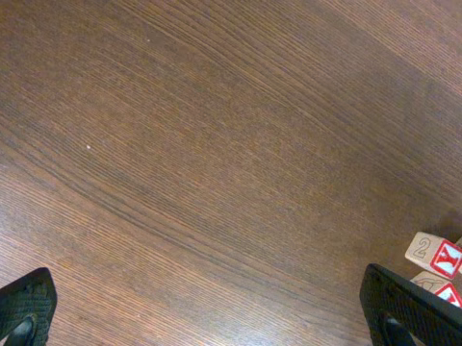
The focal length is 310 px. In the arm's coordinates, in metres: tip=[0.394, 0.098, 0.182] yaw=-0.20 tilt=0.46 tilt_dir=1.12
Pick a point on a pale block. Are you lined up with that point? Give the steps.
Pale block: pixel (426, 280)
Going straight down, the gripper lands at: (183, 208)
Offset right in the picture ≈ 0.241 m
Offset up in the picture ≈ -0.072 m
Picture right, in the arm's axes = (cos(yaw), sin(yaw)) = (cos(-0.20), sin(-0.20)) = (0.980, -0.199)
Picture up, in the arm's axes = (-sin(yaw), cos(yaw)) = (0.199, 0.980)
Move = offset right · picture right + offset up · picture up = 0.241 · (0.980, -0.199) + (-0.072) · (0.199, 0.980) = (0.222, -0.119) m
New position = tip + move = (0.394, 0.098) + (0.222, -0.119) = (0.616, -0.021) m
Distance to move = √(0.222² + (-0.119)²) = 0.252 m
Lined up (within 0.02 m)? 0.252 ≥ 0.02, so no
